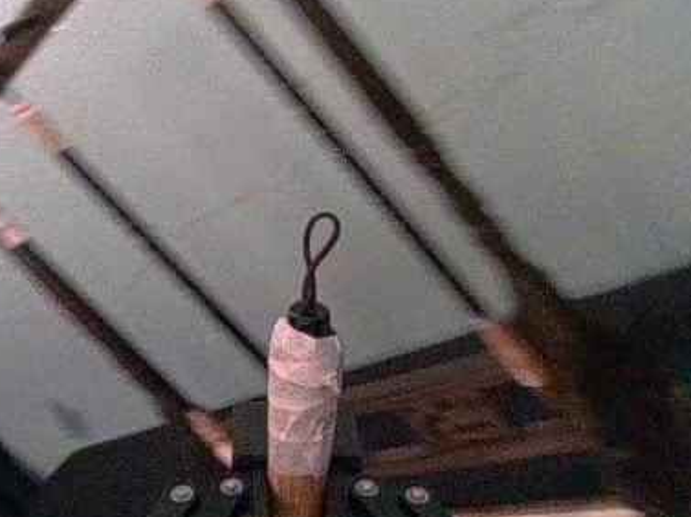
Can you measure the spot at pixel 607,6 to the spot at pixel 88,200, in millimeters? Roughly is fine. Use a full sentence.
distance from the spot at pixel 607,6 to the spot at pixel 88,200 is roughly 425 mm
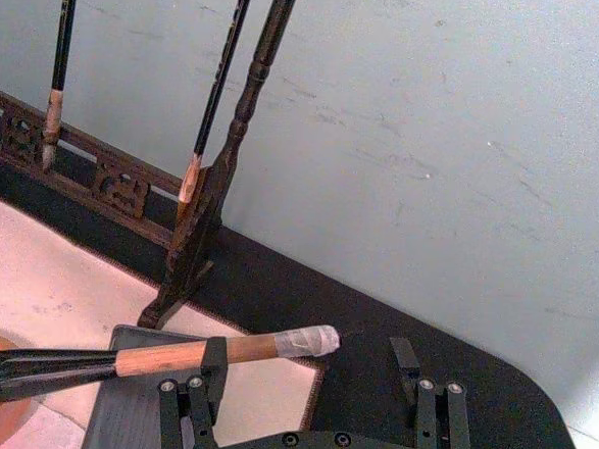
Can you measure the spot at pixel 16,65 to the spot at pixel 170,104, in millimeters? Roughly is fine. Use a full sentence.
distance from the spot at pixel 16,65 to the spot at pixel 170,104 is roughly 217 mm
